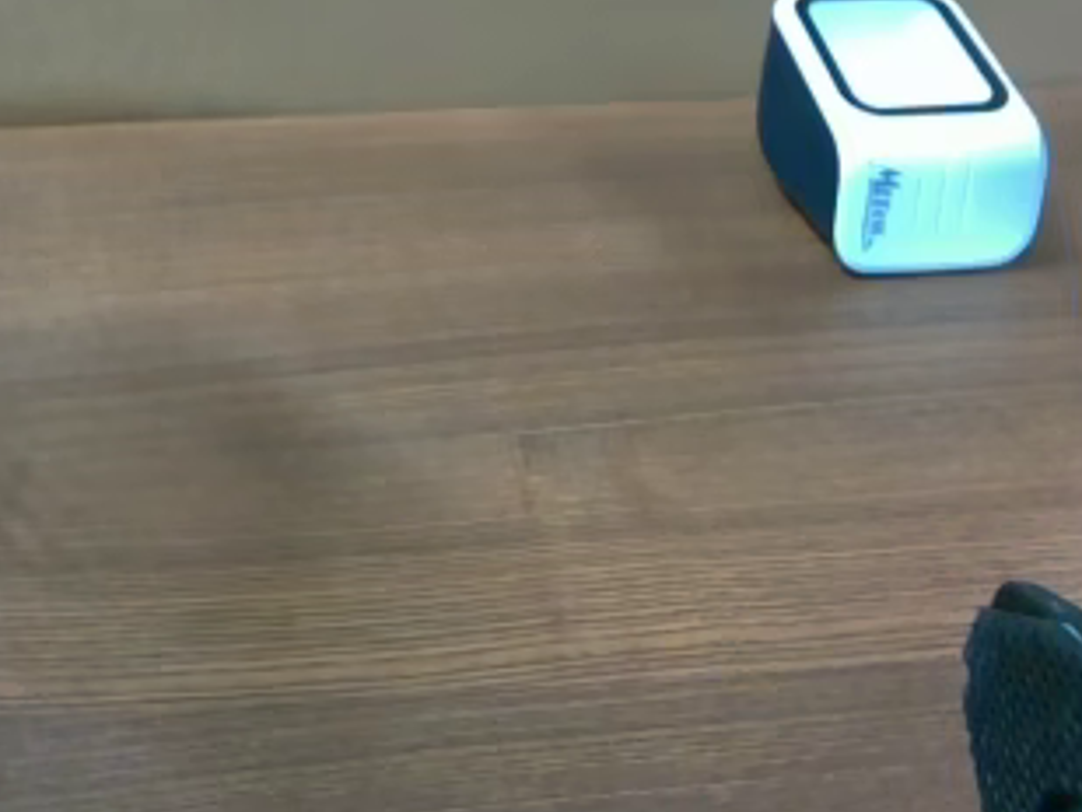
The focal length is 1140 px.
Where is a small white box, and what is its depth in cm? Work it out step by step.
Pixel: (901, 141)
Endpoints: (761, 127), (1038, 127)
Size in pixels = 1038 - 761 = 277 px
True size ≈ 11.5 cm
Distance from the camera = focal length * true size / size in pixels = 1140 * 11.5 / 277 = 47.3 cm
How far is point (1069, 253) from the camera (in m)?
0.49
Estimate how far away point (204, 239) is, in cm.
50.7
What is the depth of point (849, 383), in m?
0.41
